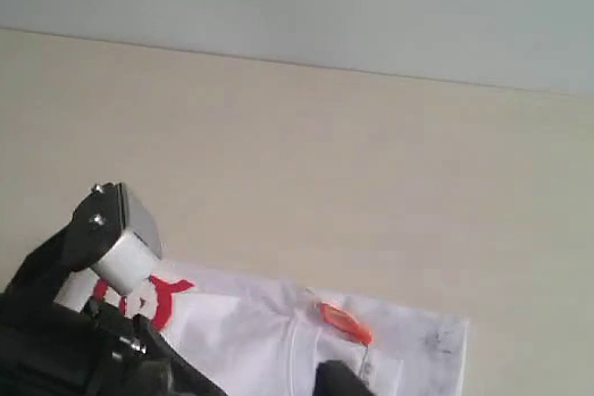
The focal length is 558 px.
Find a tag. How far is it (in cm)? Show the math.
Position in the image: (343, 321)
Opposite edges: (318, 305), (371, 340)
Apparent span = √((371 − 318)² + (340 − 305)²) = 64 px
True span ≈ 5.2 cm
Distance = focal length × true span ÷ apparent span = 558 × 5.2 ÷ 64 = 45.3 cm
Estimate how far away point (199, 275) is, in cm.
51.0
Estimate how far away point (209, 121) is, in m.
0.60
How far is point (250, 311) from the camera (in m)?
0.48
